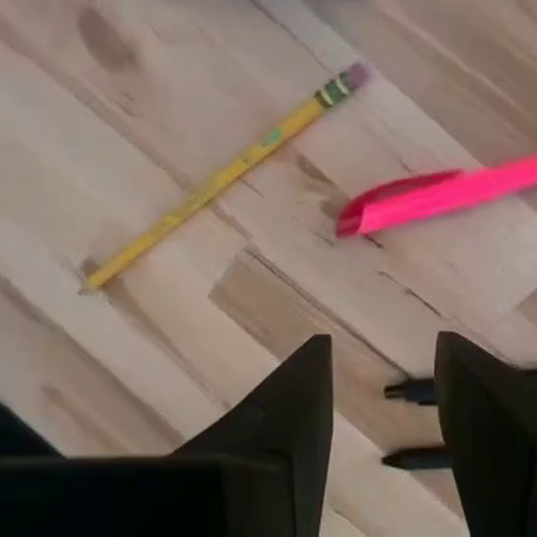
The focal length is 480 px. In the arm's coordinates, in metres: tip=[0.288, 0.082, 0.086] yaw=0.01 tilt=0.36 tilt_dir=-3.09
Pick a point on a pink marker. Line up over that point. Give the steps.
Pink marker: pixel (413, 199)
Going straight down, the gripper lands at: (447, 234)
Error right in the picture ~ -0.012 m
Error up in the picture ~ 0.015 m
Picture right, in the arm's axes = (cos(yaw), sin(yaw)) = (cos(0.01), sin(0.01)) = (1.000, 0.010)
Picture up, in the arm's axes = (-sin(yaw), cos(yaw)) = (-0.010, 1.000)
Move = error right * picture right + error up * picture up = -0.012 * (1.000, 0.010) + 0.015 * (-0.010, 1.000) = (-0.012, 0.015) m
Target = tip + move = (0.288, 0.082) + (-0.012, 0.015) = (0.276, 0.097) m
Distance to move = sqrt((-0.012)**2 + 0.015**2) = 0.019 m
Lined up before moving (within 0.02 m)? 0.019 < 0.02, so yes
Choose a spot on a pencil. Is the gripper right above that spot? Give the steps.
Pencil: pixel (342, 87)
Going straight down, the gripper lands at: (447, 234)
Error right in the picture ~ -0.042 m
Error up in the picture ~ 0.054 m
Picture right, in the arm's axes = (cos(yaw), sin(yaw)) = (cos(0.01), sin(0.01)) = (1.000, 0.010)
Picture up, in the arm's axes = (-sin(yaw), cos(yaw)) = (-0.010, 1.000)
Move = error right * picture right + error up * picture up = -0.042 * (1.000, 0.010) + 0.054 * (-0.010, 1.000) = (-0.043, 0.054) m
Target = tip + move = (0.288, 0.082) + (-0.043, 0.054) = (0.245, 0.136) m
Distance to move = sqrt((-0.043)**2 + 0.054**2) = 0.069 m
Lined up (within 0.02 m)? 0.069 >= 0.02, so no
